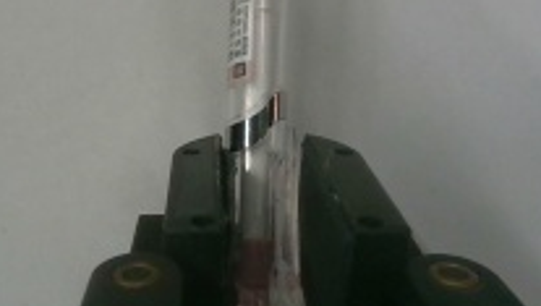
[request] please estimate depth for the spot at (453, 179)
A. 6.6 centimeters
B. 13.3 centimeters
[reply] B
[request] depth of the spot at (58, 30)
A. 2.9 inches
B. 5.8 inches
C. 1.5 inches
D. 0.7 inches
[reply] B
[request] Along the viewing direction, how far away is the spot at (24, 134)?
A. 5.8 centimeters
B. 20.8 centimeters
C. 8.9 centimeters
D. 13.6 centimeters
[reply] D
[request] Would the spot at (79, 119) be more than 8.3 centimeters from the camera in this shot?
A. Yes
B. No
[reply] A
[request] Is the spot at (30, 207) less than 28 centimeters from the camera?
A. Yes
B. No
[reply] A
